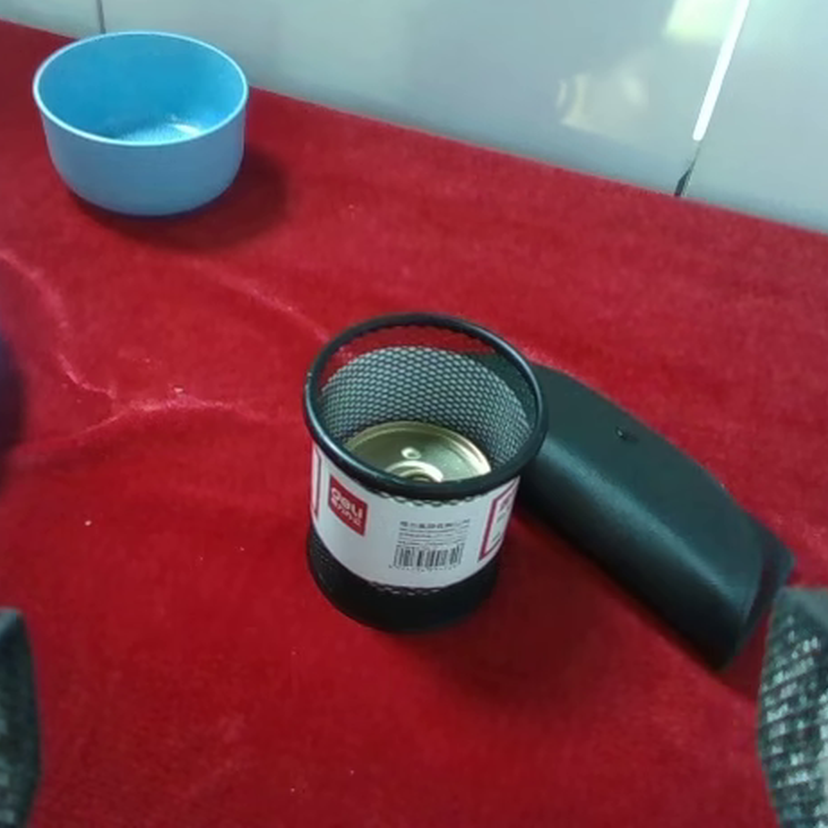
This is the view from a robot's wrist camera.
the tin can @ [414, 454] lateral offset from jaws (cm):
2.8 right
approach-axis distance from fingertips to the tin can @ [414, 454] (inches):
11.8
